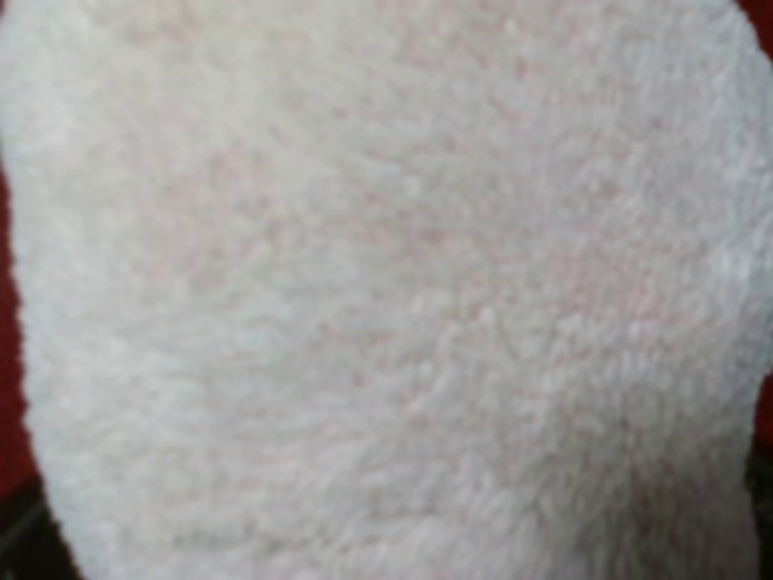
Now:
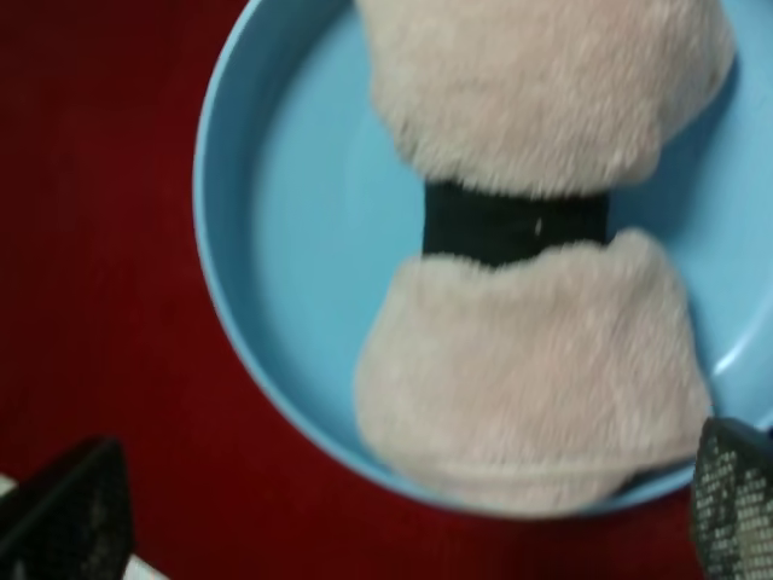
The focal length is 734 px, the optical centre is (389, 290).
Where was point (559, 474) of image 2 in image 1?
out of view
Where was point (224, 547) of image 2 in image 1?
out of view
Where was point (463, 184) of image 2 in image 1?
out of view
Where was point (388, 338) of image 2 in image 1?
out of view
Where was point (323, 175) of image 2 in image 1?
out of view
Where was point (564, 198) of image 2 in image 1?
out of view
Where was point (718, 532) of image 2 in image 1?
on the gripper
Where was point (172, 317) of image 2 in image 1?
out of view
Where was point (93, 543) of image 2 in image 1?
on the gripper
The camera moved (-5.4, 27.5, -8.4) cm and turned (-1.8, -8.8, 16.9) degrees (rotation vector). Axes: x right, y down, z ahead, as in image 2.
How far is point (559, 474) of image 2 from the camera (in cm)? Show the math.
Same point in image 1: out of view, so can't triangulate
Estimated depth ≈ 19.1 cm
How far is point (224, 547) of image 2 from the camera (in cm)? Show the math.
Same point in image 1: out of view, so can't triangulate
Estimated depth ≈ 30.3 cm
